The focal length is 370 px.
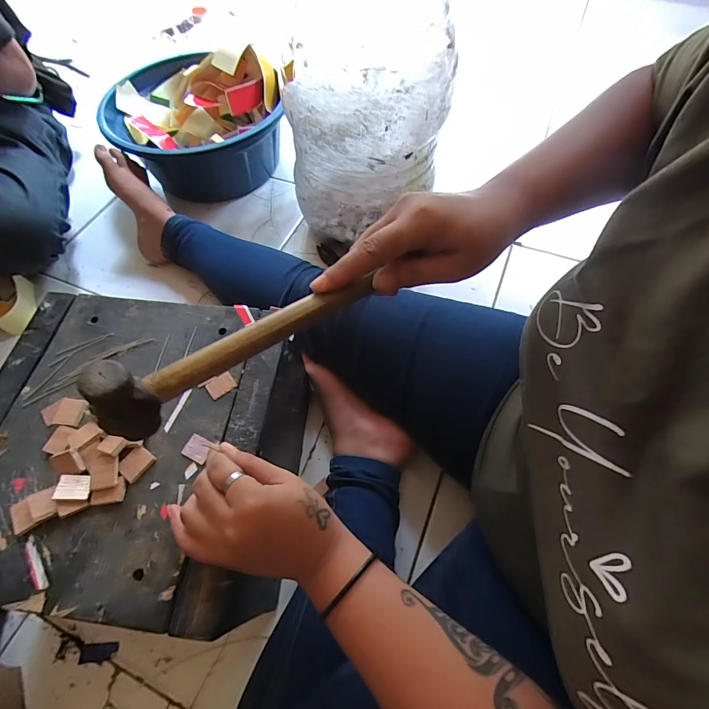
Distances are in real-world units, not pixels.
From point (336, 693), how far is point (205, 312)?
0.362 m

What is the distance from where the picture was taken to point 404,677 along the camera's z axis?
22.0 cm

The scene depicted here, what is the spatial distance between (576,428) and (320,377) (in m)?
0.353

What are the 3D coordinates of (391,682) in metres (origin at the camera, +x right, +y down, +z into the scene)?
(0.022, 0.195, 0.221)

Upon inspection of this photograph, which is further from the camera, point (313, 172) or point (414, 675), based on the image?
point (313, 172)

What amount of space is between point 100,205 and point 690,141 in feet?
3.052

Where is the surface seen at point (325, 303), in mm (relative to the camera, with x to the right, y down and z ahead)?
(-17, -30, 221)

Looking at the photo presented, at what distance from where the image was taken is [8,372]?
36.3 centimetres

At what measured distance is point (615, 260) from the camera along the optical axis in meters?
0.195

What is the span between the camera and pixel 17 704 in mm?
396

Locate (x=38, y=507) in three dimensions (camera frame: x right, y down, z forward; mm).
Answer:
(-249, 120, 293)

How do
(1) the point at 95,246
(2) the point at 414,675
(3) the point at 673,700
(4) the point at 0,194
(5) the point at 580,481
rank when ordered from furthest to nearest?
(1) the point at 95,246 → (4) the point at 0,194 → (2) the point at 414,675 → (5) the point at 580,481 → (3) the point at 673,700

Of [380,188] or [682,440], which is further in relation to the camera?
[380,188]

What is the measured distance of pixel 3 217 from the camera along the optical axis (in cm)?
52.8

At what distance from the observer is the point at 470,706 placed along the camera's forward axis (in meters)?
0.205

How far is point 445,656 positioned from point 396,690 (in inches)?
1.36

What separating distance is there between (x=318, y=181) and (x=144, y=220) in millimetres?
314

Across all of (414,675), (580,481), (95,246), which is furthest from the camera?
(95,246)

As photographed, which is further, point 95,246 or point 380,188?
point 95,246

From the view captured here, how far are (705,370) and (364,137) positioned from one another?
44.8 cm

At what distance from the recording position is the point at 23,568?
28.2 centimetres

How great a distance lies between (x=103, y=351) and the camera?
0.374m

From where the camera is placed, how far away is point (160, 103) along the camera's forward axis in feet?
2.639
